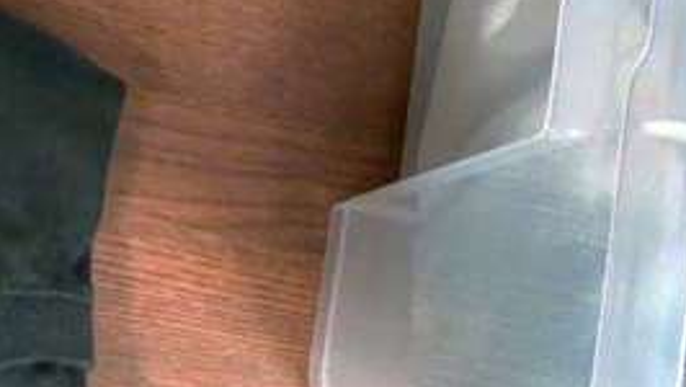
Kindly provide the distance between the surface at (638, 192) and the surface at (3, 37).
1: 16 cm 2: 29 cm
1
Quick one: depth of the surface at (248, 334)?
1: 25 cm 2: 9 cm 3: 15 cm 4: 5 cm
1
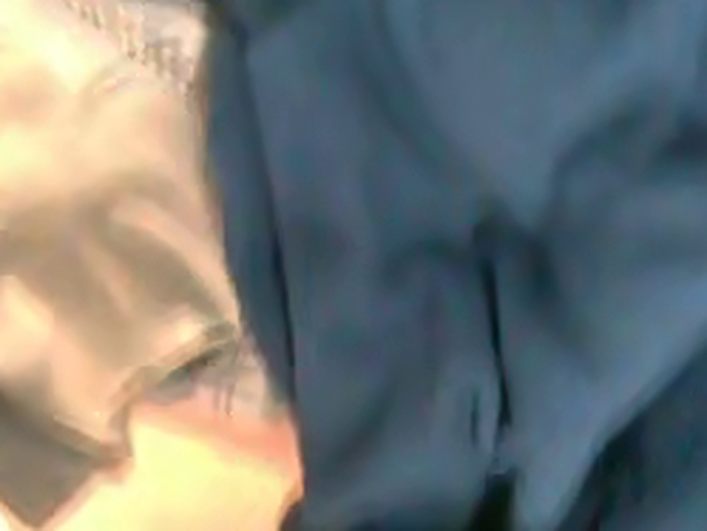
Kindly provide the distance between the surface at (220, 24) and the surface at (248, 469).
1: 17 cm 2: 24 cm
1
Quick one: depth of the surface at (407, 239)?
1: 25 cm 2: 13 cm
1
